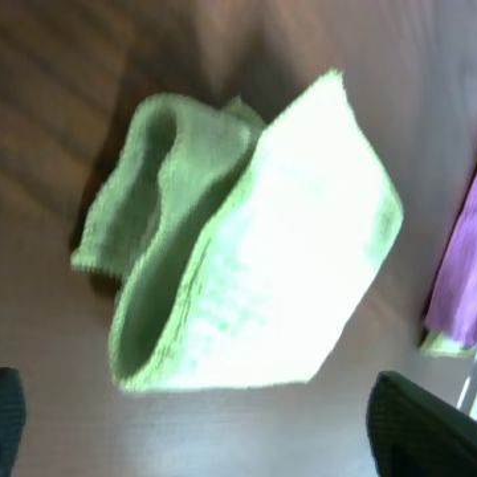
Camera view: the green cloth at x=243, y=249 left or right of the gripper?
Right
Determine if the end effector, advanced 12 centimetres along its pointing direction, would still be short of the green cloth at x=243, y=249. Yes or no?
No
